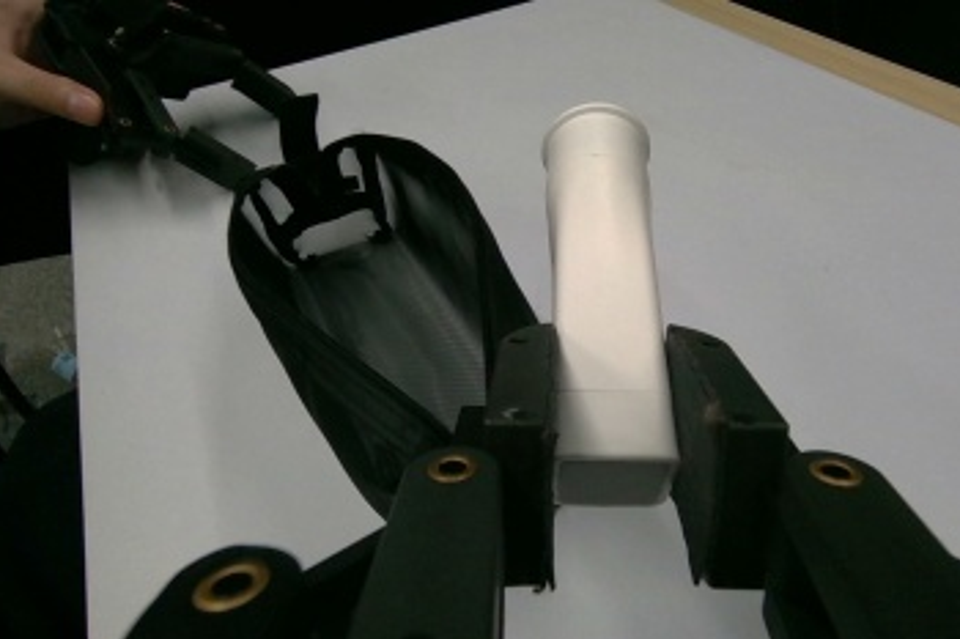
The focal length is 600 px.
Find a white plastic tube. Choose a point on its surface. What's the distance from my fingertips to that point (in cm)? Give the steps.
Where the fingertips would meet: at (597, 363), depth ~ 11.2 cm
White plastic tube: at (618, 440), depth ~ 9.1 cm
Forward = object depth - fingertip depth = 9.1 - 11.2 = -2.1 cm
Right of the fingertips ~ 0.2 cm
Down from the fingertips ~ 1.0 cm
Total distance = sqrt(forward**2 + right**2 + down**2) = sqrt((-2.1)**2 + 0.2**2 + 1.0**2) = 2.3 cm
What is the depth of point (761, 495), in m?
0.073
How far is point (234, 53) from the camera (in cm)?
41.0
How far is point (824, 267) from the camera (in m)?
0.297
